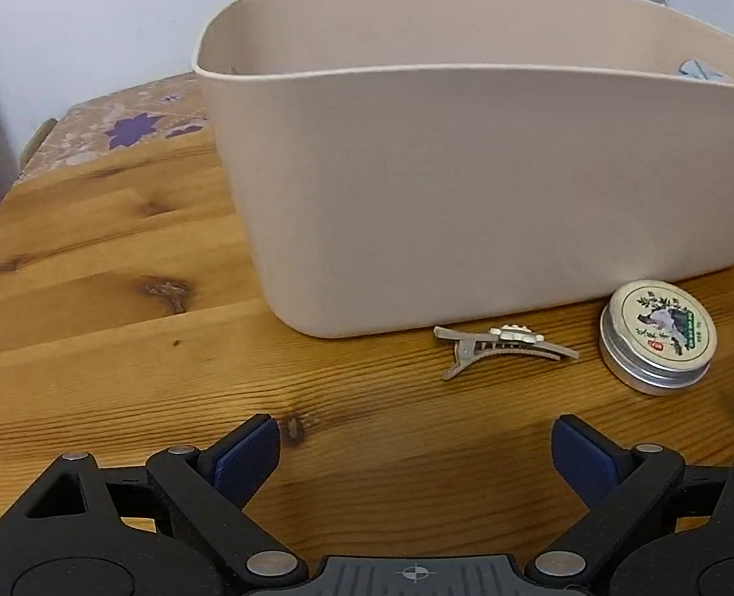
### Depth-wise, the round tin seen at 657,337 or the wooden table seen at 90,282: which comes first? Reply in plain English.
Between the wooden table seen at 90,282 and the round tin seen at 657,337, the nearer to the camera turns out to be the round tin.

### Depth-wise, the metal hair clip seen at 502,344 or the beige plastic bin seen at 483,190: which comes first? Reply in plain English.
Between the beige plastic bin seen at 483,190 and the metal hair clip seen at 502,344, the nearer to the camera turns out to be the beige plastic bin.

### Depth-wise, the spot at 50,315 or the spot at 585,112: which comes first? Reply in plain English.
Between the spot at 585,112 and the spot at 50,315, the nearer to the camera turns out to be the spot at 585,112.

### Depth-wise, the spot at 356,330 or the spot at 426,501: which comes first? Reply in plain English.
Between the spot at 426,501 and the spot at 356,330, the nearer to the camera turns out to be the spot at 426,501.

### Depth-wise, the spot at 559,457 or the spot at 20,363: which comes first? Reply in plain English.
Between the spot at 20,363 and the spot at 559,457, the nearer to the camera turns out to be the spot at 559,457.

### Roughly how far is the round tin seen at 657,337 from the wooden table seen at 90,282 in the actual scene? Reply in plain English.
The real-world distance between the round tin seen at 657,337 and the wooden table seen at 90,282 is approximately 293mm.

### What's the distance to the spot at 469,144 from the camera position? Reply in plain English.
The spot at 469,144 sits 135mm from the camera.

